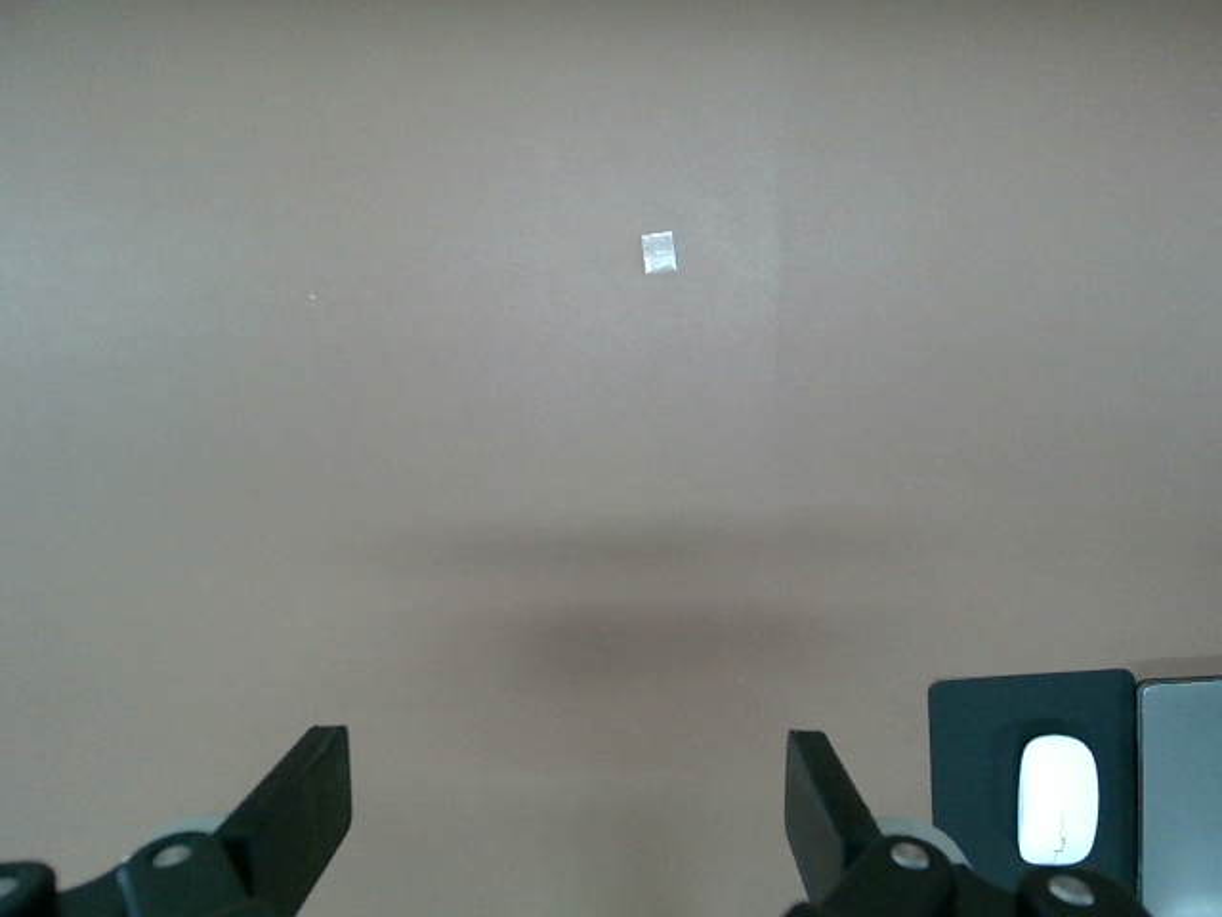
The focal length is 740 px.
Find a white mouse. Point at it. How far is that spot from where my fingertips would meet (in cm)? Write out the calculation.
Where the fingertips would meet: at (570, 746), depth ≈ 16.4 cm
White mouse: at (1058, 774), depth ≈ 57.8 cm
Forward = object depth − fingertip depth = 57.8 − 16.4 = 41.4 cm
Right of the fingertips ≈ 35.8 cm
Down from the fingertips ≈ 18.0 cm
Total distance = √(forward² + right² + down²) = √(41.4² + 35.8² + 18.0²) = 57.6 cm
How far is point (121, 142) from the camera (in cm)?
58.0
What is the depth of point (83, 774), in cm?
65.9
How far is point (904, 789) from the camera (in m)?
0.606
